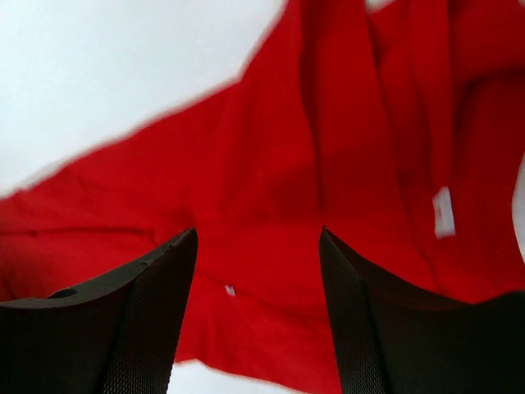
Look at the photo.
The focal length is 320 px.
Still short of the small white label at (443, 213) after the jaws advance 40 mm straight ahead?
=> No.
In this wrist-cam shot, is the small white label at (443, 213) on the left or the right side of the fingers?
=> right
